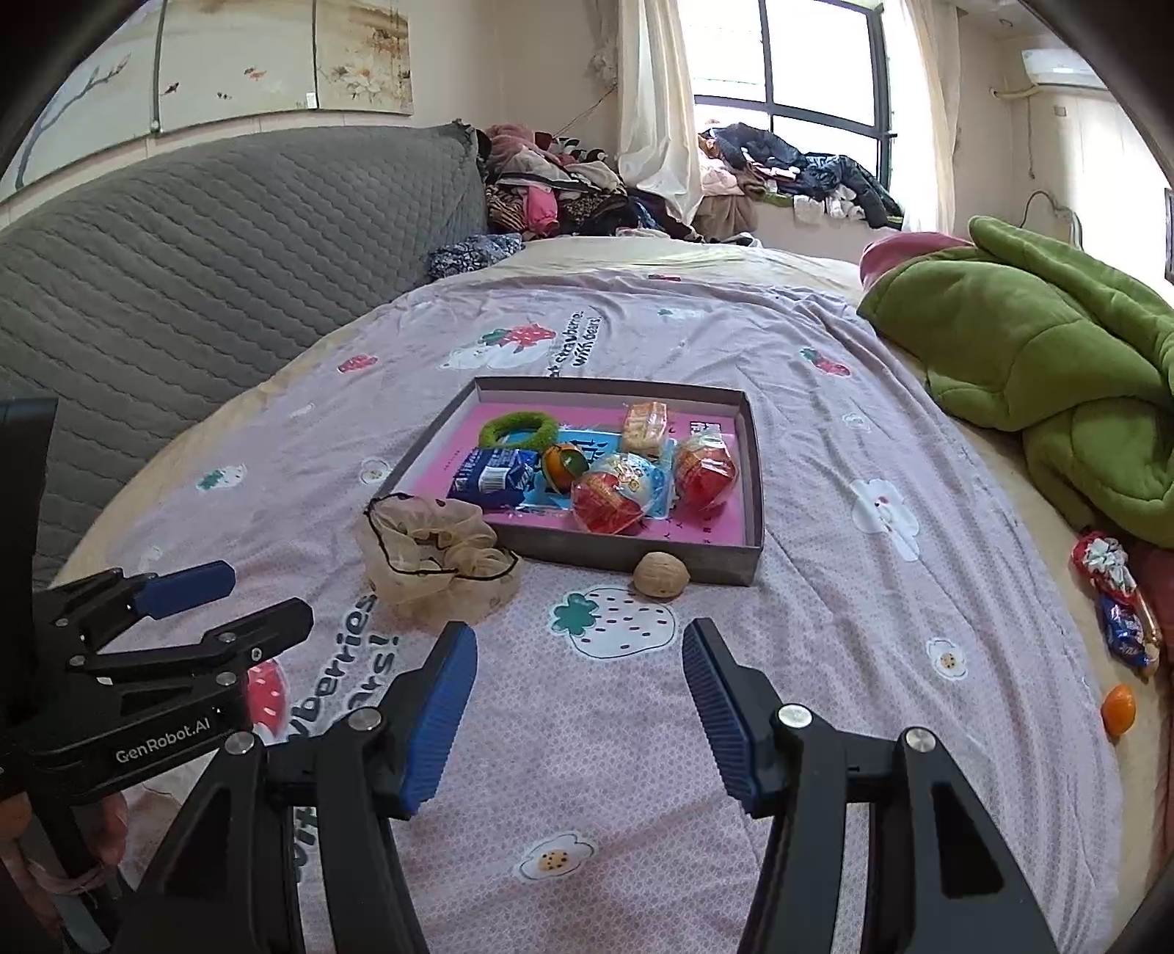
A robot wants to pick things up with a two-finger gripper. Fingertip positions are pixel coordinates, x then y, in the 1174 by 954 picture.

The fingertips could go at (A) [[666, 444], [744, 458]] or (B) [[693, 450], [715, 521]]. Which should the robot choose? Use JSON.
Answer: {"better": "B", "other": "slips"}

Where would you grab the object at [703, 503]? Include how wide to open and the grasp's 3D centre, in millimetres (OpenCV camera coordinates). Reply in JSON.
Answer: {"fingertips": [[671, 500], [740, 488]], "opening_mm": 58, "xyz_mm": [93, -14, 327]}

